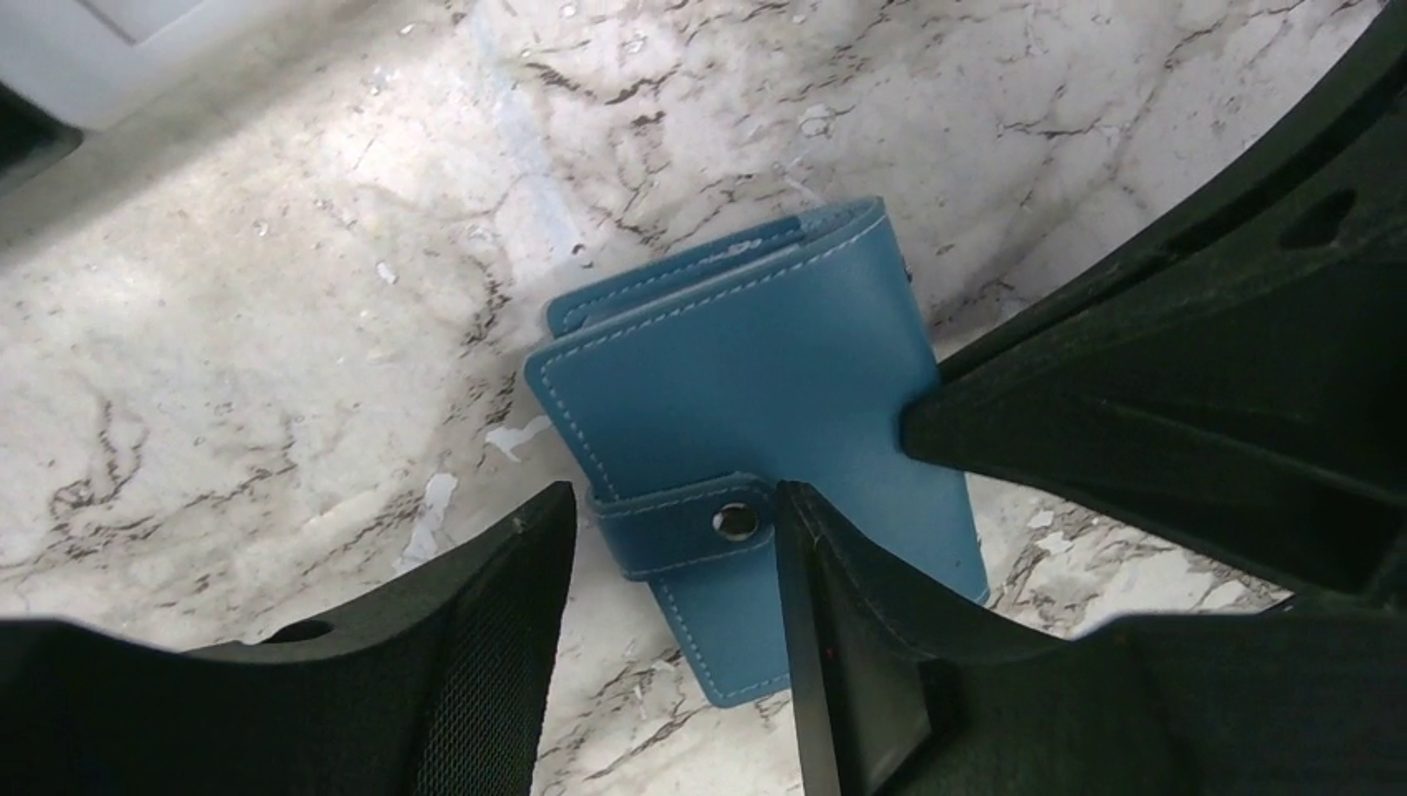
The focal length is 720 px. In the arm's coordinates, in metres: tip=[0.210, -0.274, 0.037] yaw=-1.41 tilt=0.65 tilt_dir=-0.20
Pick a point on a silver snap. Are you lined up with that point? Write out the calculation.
Silver snap: pixel (735, 521)
Spot straight below the gripper: (673, 493)
Offset right in the image ≈ 0.013 m
Offset up in the image ≈ -0.007 m
Image right, in the arm's axes = (cos(yaw), sin(yaw)) = (cos(-1.41), sin(-1.41)) = (0.160, -0.987)
Image up, in the arm's axes = (-sin(yaw), cos(yaw)) = (0.987, 0.160)
Move = offset right × image right + offset up × image up = 0.013 × (0.160, -0.987) + (-0.007) × (0.987, 0.160) = (-0.005, -0.014) m
New position = tip + move = (0.210, -0.274) + (-0.005, -0.014) = (0.205, -0.288) m
Length of the move = √((-0.005)² + (-0.014)²) = 0.015 m
Lined up (within 0.02 m)? 0.015 < 0.02, so yes
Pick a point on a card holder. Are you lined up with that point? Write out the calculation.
Card holder: pixel (725, 377)
Spot straight below the gripper: (673, 493)
Offset right in the image ≈ 0.010 m
Offset up in the image ≈ 0.025 m
Image right, in the arm's axes = (cos(yaw), sin(yaw)) = (cos(-1.41), sin(-1.41)) = (0.160, -0.987)
Image up, in the arm's axes = (-sin(yaw), cos(yaw)) = (0.987, 0.160)
Move = offset right × image right + offset up × image up = 0.010 × (0.160, -0.987) + 0.025 × (0.987, 0.160) = (0.026, -0.006) m
New position = tip + move = (0.210, -0.274) + (0.026, -0.006) = (0.236, -0.280) m
Length of the move = √(0.026² + (-0.006)²) = 0.027 m
Lined up (within 0.02 m)? 0.027 ≥ 0.02, so no
